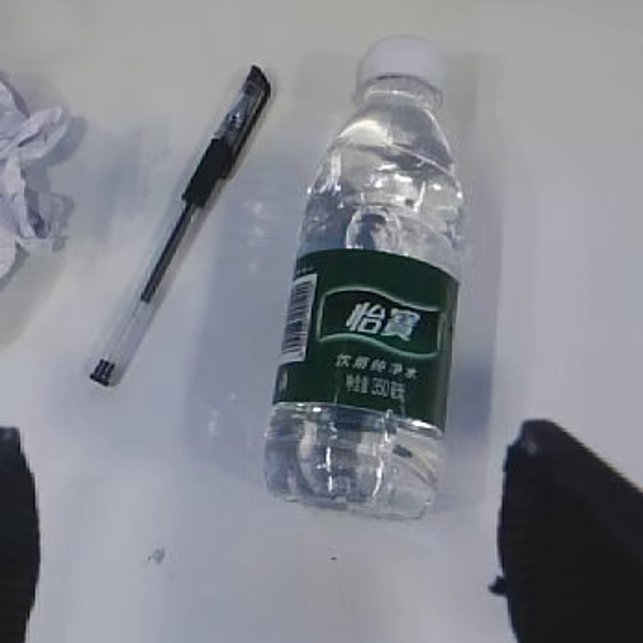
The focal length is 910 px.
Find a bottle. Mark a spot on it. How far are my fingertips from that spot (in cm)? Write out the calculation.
Where the fingertips would meet: at (261, 451), depth: about 12.1 cm
Bottle: at (354, 432), depth: about 28.9 cm
Forward = object depth - fingertip depth = 28.9 - 12.1 = 16.8 cm
Right of the fingertips: about 2.8 cm
Down from the fingertips: about 2.9 cm
Straight-line distance = sqrt(forward^2 + right^2 + down^2) = sqrt(16.8^2 + 2.8^2 + 2.9^2) = 17.3 cm
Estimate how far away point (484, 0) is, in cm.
39.8
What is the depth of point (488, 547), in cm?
32.6
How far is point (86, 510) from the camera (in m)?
0.349
